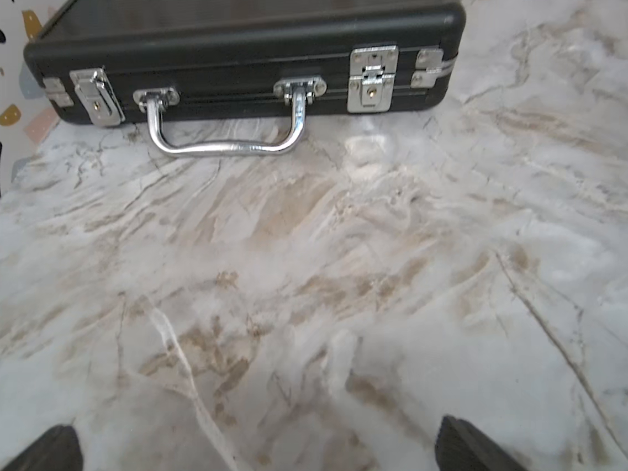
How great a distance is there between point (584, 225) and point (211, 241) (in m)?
0.198

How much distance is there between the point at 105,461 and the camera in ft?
0.486

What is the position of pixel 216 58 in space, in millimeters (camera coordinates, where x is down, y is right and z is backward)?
(-108, -65, -233)

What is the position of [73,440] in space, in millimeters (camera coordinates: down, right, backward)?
(48, -60, -85)

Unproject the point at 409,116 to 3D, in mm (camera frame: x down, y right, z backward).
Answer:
(-77, 63, -268)

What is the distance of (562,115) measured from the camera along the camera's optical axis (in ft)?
0.849

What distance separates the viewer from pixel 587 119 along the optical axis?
0.255 metres

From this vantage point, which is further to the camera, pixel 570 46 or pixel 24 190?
pixel 570 46

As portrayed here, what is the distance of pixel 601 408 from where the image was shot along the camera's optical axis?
0.163 meters

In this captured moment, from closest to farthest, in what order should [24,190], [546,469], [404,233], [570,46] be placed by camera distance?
[546,469], [404,233], [24,190], [570,46]

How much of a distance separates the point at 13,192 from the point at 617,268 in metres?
0.372

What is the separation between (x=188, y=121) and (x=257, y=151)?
0.073m

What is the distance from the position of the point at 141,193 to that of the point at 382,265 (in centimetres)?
16.1

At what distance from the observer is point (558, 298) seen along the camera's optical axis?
0.190 metres

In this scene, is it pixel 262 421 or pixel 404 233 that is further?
pixel 404 233

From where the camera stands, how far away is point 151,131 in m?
0.248

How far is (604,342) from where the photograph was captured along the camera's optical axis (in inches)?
7.01

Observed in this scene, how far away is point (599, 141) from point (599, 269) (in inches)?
3.45

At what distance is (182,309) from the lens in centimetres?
18.8

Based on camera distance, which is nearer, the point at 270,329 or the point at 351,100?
the point at 270,329

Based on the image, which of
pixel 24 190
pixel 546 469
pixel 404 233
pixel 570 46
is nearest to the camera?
pixel 546 469

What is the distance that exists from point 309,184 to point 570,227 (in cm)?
13.8

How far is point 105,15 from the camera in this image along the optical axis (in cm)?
25.7
